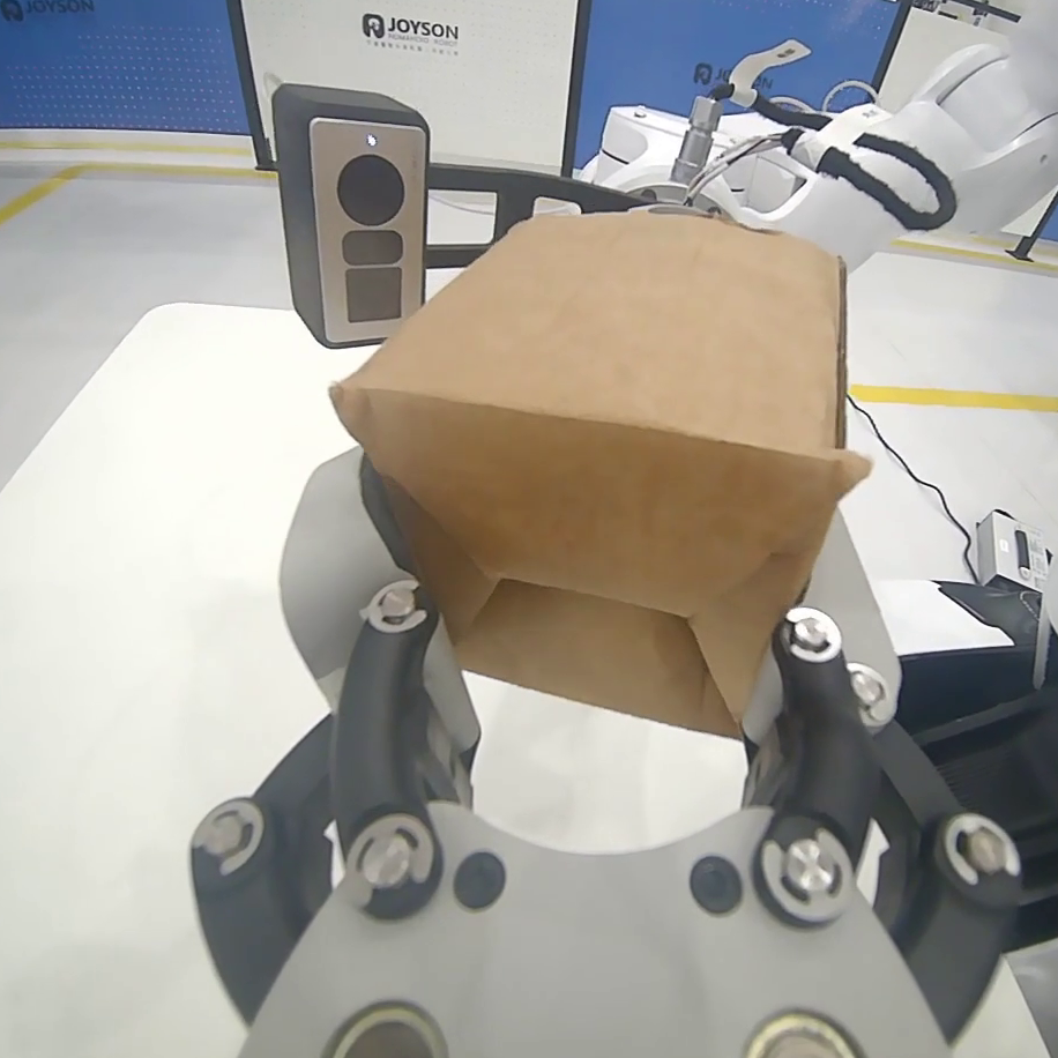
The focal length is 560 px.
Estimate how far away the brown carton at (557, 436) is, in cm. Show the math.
Actual span ≈ 7.6 cm
Edges: (343, 383), (835, 506)
Span in pixels = √((835 − 343)² + (506 − 383)²) = 507 px
Distance from the camera = focal length × actual span ÷ span in pixels = 560 × 7.6 ÷ 507 = 8.4 cm
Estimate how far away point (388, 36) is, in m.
2.24
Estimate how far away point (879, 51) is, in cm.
251.9
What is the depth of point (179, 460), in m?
0.41
